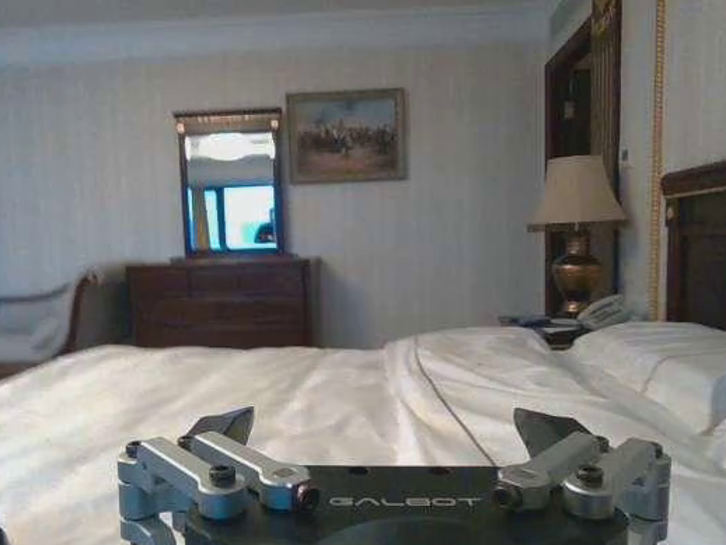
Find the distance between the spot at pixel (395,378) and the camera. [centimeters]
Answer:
128.7 cm
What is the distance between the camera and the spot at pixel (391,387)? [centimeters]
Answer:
130.7 cm
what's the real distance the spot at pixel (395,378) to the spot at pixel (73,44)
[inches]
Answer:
141.1 in
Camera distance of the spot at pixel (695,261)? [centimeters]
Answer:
180.1 cm
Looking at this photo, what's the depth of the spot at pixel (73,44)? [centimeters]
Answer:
367.4 cm
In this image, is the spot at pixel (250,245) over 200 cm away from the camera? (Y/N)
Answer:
Y
